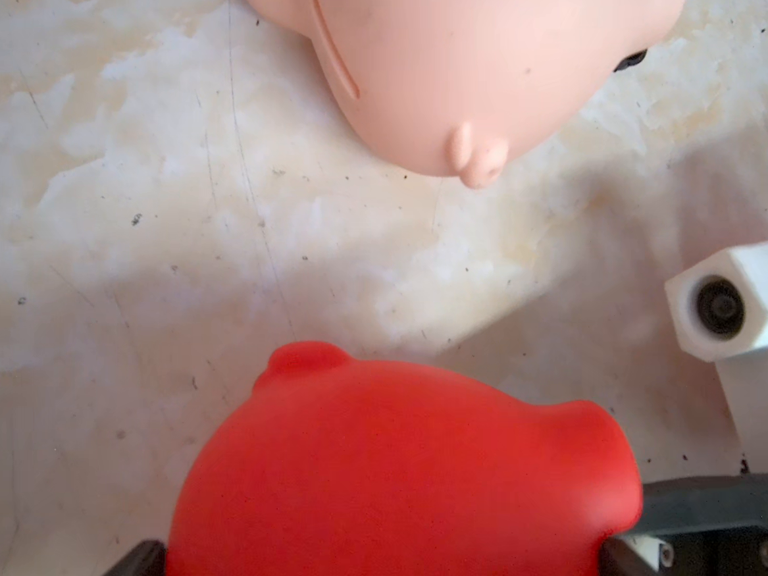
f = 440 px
- Robot, how far forward along the gripper's axis is the pale pink piggy bank at pixel x=470, y=28 from your fingertips? I need it in cm. No need to be exact.
- ~7 centimeters
- from the fingertips, is the red piggy bank at pixel x=399, y=511 under 5.4 centimeters away
- yes
- How much should the hand move in the plane at right angles to the fingers to point right at the pale pink piggy bank at pixel x=470, y=28? I need it in cm. No need to be exact.
- 2 centimeters to the right, then 10 centimeters up
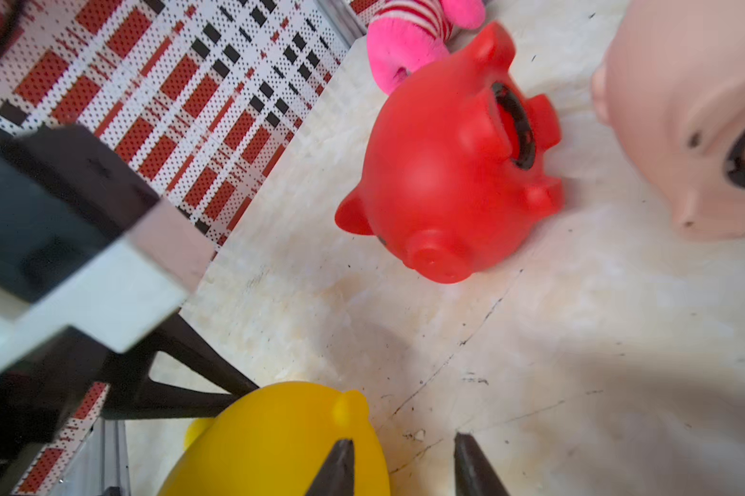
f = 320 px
- Robot, how far forward along the gripper's axis is the pale pink piggy bank at pixel x=723, y=82 from your fingertips? I need it in cm. No need to be exact.
- ~5 centimeters
- How much should the hand move in the plane at right angles to the fingers to point right at the pale pink piggy bank at pixel x=723, y=82? I need it in cm. No need to be exact.
- 9 centimeters to the right, then 9 centimeters up
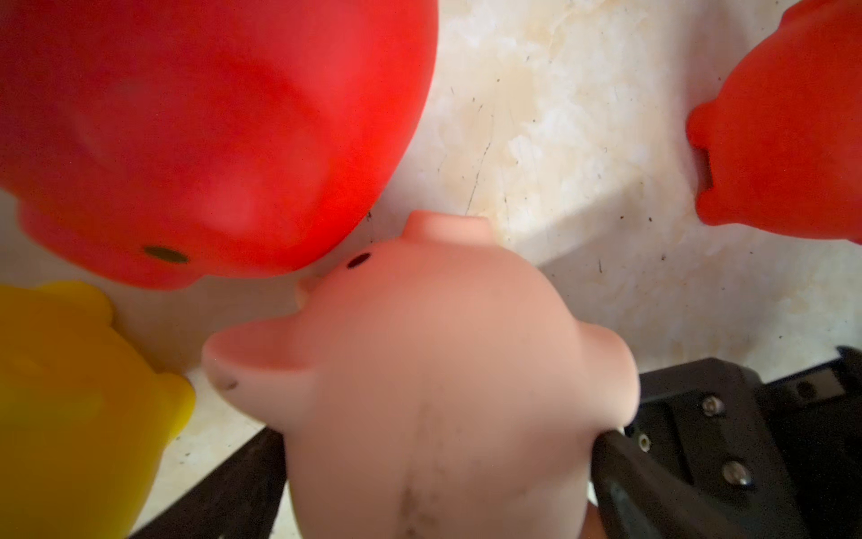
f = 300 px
- How much should the hand move in the plane at right angles to the fingers to point right at the yellow piggy bank at pixel x=94, y=414? I need it in cm. No need to be exact.
- 9 centimeters to the left, then 2 centimeters up
